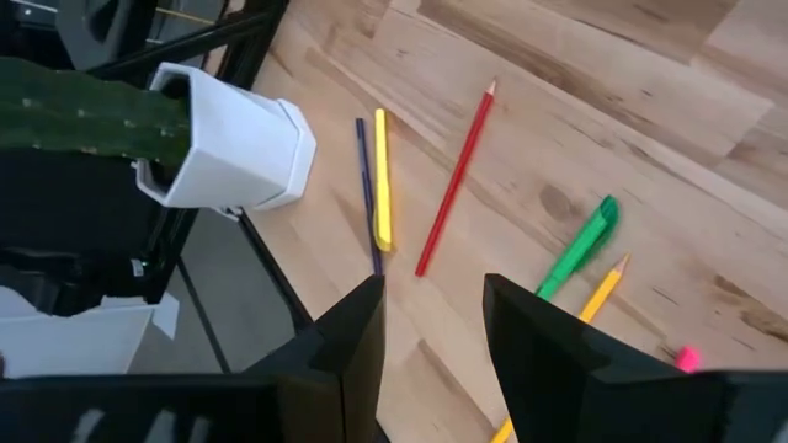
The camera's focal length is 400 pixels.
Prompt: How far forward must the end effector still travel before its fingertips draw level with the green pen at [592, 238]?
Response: 13.9 cm

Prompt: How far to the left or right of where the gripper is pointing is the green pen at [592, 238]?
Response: 11.1 cm to the right

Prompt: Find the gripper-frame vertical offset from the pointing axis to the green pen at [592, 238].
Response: 4.2 cm down

